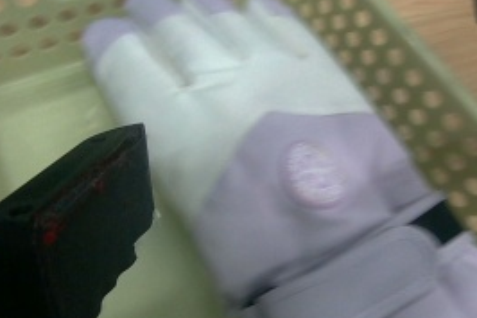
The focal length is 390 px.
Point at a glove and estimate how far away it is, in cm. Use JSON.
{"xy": [343, 259], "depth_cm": 14.3}
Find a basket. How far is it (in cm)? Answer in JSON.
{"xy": [11, 106], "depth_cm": 22.5}
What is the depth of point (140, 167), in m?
0.081
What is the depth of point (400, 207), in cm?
16.4
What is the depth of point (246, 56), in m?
0.183
